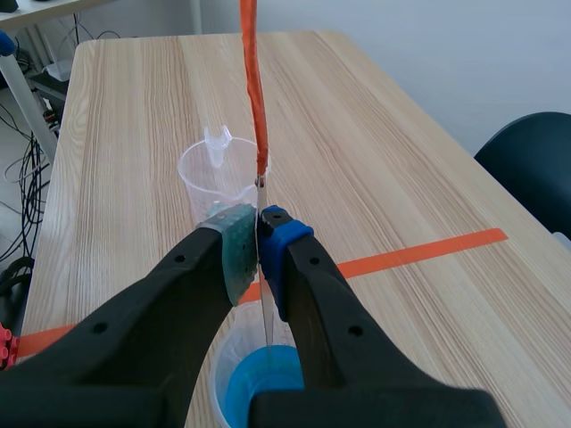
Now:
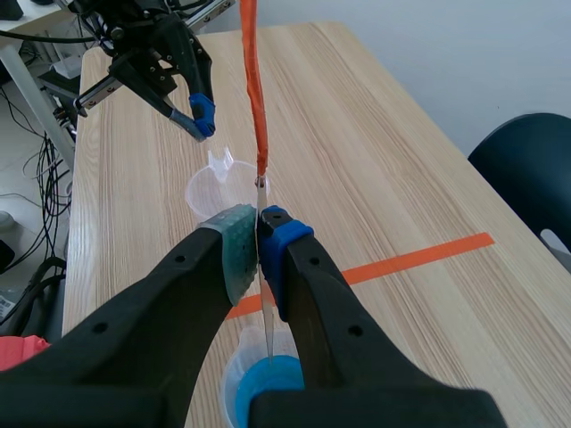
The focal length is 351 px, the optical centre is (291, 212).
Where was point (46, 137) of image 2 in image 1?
[33, 139]
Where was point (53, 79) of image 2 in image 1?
[44, 81]
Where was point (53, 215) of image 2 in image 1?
[33, 222]
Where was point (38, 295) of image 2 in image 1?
[5, 294]
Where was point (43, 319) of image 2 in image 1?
[9, 320]
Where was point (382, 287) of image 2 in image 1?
[391, 279]
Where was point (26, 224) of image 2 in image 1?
[3, 232]
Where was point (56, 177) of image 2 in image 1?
[40, 183]
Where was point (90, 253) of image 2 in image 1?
[66, 235]
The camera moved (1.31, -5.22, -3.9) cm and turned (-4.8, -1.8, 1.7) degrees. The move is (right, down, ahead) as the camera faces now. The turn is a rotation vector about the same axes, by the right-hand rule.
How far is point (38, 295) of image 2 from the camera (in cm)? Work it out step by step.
Same point in image 1: (5, 294)
Lens distortion: too large to triangulate
Depth ≈ 61.3 cm
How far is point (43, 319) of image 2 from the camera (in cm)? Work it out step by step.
Same point in image 1: (9, 320)
Lens distortion: small
Corrected for the turn = (9, 320) rotated by (4.8, 1.8, -1.7) degrees = (35, 294)
Disparity in y = 294 - 319 = -25 px
Pixels from centre = 294 - 212 = 82 px
Depth = (focal length · move down - pixels from centre · move ahead) / disparity = (351 · (-5.22) - 82 · (-3.9)) / (-25) = (-1832.22 - (-319.8)) / (-25) = -1512.42 / (-25) = 60.5 cm
